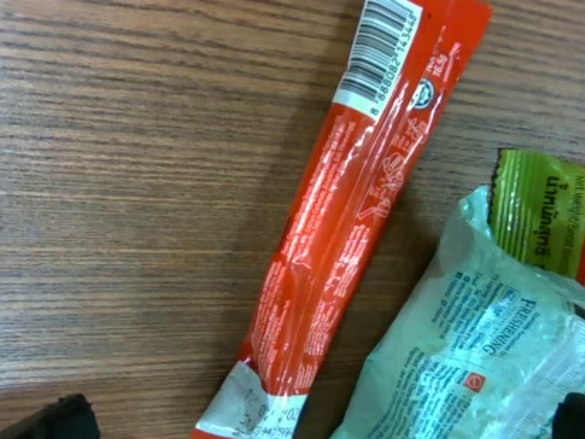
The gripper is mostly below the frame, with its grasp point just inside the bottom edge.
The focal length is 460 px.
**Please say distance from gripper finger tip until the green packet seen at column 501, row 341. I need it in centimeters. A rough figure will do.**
About 6 cm straight-line.

